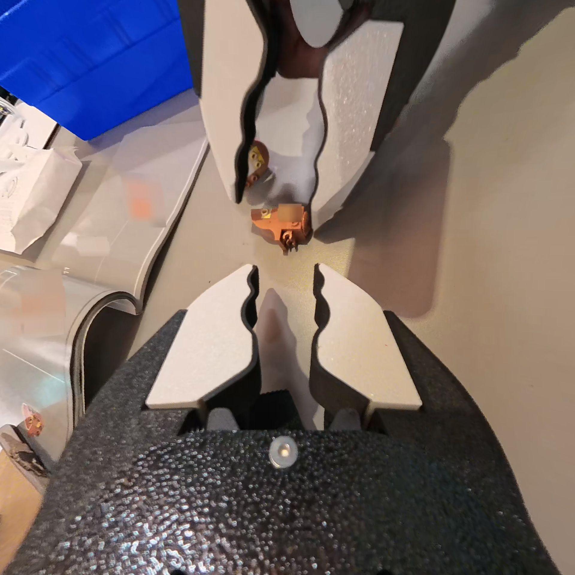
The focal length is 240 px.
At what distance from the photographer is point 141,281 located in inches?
7.41

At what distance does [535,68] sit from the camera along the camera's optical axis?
6.01 inches

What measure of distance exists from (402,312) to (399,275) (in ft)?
0.072

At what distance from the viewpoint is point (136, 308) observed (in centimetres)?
18.6

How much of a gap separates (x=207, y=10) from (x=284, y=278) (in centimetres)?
12.7

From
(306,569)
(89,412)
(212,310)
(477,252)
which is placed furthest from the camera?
(477,252)

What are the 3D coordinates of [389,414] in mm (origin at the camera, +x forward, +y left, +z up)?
(60, -25, -31)

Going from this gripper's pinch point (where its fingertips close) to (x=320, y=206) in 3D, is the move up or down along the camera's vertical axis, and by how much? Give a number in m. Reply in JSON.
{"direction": "up", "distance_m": 0.035}

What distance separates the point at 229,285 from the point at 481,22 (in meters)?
0.264

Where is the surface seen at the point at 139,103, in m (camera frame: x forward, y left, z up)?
(0.271, 0.166, 0.207)

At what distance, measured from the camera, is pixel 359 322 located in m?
0.087

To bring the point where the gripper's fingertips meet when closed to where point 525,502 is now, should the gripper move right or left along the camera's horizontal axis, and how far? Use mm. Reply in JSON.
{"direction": "right", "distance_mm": 96}

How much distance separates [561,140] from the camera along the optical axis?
135 mm

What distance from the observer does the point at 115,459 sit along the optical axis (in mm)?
51

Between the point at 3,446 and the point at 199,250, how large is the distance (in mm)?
178

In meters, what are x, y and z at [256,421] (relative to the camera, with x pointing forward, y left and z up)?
(0.106, 0.014, -0.059)

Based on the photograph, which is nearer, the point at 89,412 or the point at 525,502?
the point at 89,412

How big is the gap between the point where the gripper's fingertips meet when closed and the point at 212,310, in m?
0.061

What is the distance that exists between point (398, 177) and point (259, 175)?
0.340ft

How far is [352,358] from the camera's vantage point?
74 mm

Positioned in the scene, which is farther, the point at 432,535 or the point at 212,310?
the point at 212,310

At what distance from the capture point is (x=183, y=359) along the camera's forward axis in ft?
0.239

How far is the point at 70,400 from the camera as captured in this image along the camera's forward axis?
15.8cm

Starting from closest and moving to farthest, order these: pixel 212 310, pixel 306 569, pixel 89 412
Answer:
pixel 306 569 → pixel 89 412 → pixel 212 310

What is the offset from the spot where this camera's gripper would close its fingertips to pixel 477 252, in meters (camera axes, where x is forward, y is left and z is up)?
(-0.012, -0.104, 0.008)

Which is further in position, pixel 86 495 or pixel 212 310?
pixel 212 310

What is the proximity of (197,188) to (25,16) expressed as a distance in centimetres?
18.2
